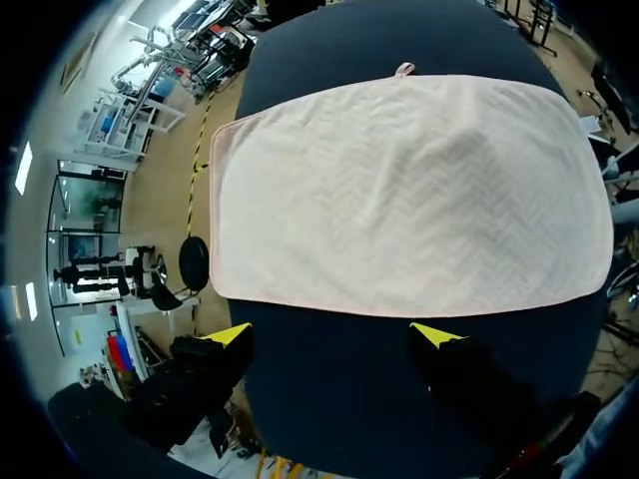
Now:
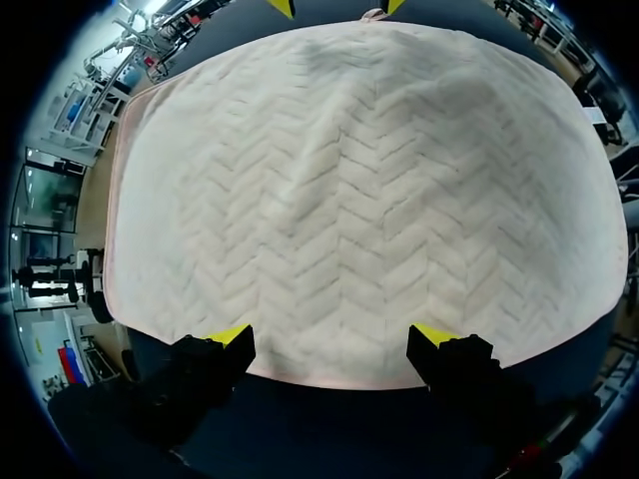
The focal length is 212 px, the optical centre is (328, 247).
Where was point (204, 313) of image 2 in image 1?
[316, 280]
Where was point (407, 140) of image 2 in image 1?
[428, 183]
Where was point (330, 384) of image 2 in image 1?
[389, 313]
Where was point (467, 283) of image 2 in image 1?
[458, 259]
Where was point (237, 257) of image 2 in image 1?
[339, 247]
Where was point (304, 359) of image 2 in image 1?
[375, 299]
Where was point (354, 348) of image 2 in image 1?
[401, 292]
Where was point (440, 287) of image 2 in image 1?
[443, 261]
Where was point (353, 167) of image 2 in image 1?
[400, 200]
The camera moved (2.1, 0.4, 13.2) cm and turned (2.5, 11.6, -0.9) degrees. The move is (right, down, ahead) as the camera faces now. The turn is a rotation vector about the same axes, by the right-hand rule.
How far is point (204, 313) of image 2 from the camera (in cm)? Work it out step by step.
Match in image 1: (316, 280)
Lens distortion: too large to triangulate
Depth by eye ≈ 13.3 cm
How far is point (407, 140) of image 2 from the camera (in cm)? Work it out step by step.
Match in image 1: (428, 183)
Lens distortion: too large to triangulate
Depth by eye ≈ 11.6 cm
